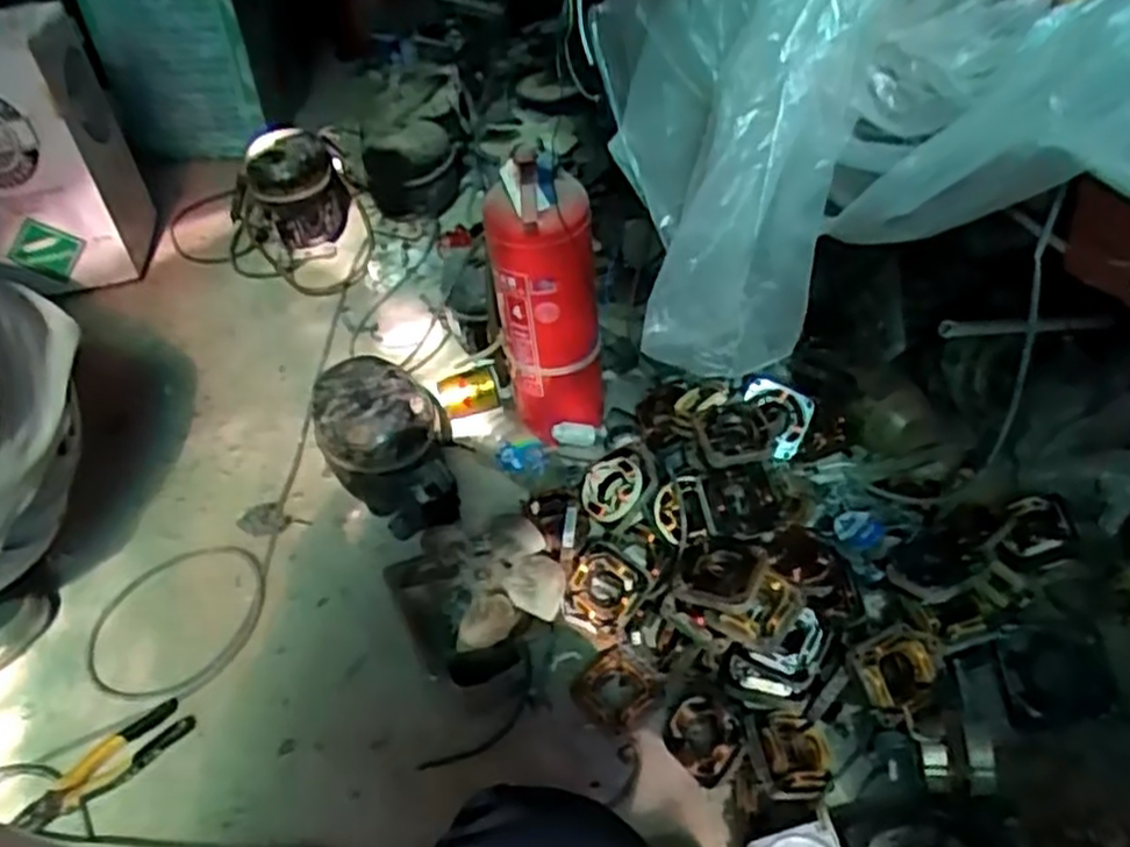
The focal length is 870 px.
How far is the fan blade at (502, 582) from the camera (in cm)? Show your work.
Endpoints: (450, 525), (493, 646)
Real span ≈ 15.0 cm
Span in pixels = √((493 − 450)² + (646 − 525)²) = 128 px
Depth = focal length × real span / span in pixels = 870 × 15.0 / 128 = 102.0 cm
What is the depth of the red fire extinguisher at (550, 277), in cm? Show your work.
Endpoints: (529, 145), (552, 444)
Real span ≈ 38.2 cm
Span in pixels = √((552 − 529)² + (444 − 145)²) = 300 px
Depth = focal length × real span / span in pixels = 870 × 38.2 / 300 = 110.8 cm
